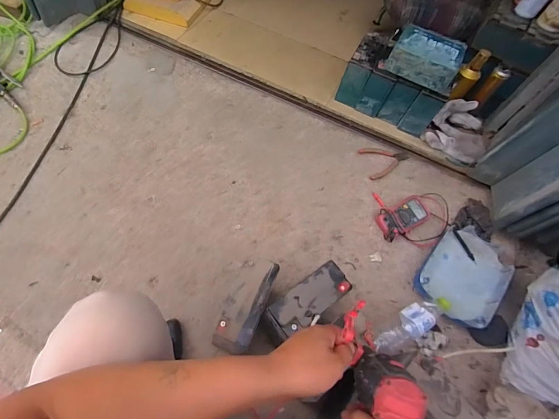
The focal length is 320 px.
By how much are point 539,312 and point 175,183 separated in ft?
3.07

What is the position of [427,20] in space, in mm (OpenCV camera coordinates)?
(483, -627, 1100)

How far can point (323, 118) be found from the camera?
1074mm

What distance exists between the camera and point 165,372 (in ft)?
0.93

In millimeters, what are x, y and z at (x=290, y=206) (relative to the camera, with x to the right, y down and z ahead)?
(27, -10, 939)

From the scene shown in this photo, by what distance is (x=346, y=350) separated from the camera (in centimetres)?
39.3

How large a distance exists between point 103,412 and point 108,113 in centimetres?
96.7

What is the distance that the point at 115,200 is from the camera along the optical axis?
864 mm

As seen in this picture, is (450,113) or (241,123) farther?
(450,113)

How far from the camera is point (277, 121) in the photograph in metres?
1.04

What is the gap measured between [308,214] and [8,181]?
2.792 ft

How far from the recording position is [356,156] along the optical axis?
1.03 m

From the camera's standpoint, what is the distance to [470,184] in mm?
1036

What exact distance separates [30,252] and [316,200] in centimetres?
77.1

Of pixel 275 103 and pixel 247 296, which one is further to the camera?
pixel 275 103

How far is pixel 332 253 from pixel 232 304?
363mm

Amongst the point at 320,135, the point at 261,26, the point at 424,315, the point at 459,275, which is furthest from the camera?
the point at 261,26

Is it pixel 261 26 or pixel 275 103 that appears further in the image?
pixel 261 26

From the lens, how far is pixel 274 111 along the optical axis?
3.464 ft

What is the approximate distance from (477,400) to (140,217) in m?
0.92

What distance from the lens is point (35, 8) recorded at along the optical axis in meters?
1.01

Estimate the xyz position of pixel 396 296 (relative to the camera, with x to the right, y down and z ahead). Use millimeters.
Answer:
(292, 221, 878)

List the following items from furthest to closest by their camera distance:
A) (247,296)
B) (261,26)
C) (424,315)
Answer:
1. (261,26)
2. (424,315)
3. (247,296)
